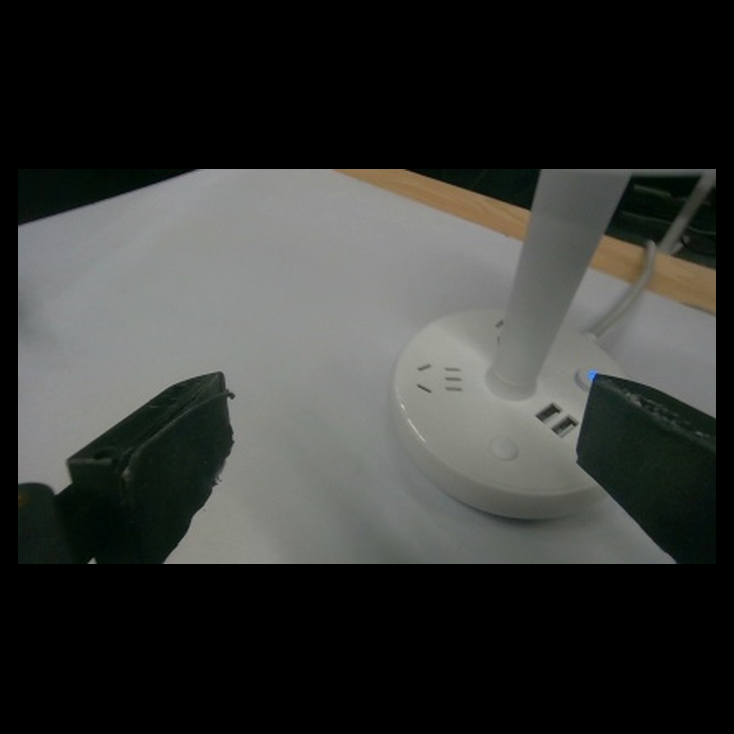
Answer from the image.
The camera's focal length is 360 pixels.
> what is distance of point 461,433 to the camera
161 mm
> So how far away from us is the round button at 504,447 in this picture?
155 mm
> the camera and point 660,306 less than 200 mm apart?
no
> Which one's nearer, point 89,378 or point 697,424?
point 697,424
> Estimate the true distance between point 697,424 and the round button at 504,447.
94 mm
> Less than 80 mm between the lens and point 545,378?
no
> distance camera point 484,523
162 mm
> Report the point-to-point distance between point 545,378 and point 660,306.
152 mm
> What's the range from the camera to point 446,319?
211 mm
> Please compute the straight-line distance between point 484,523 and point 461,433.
43 mm
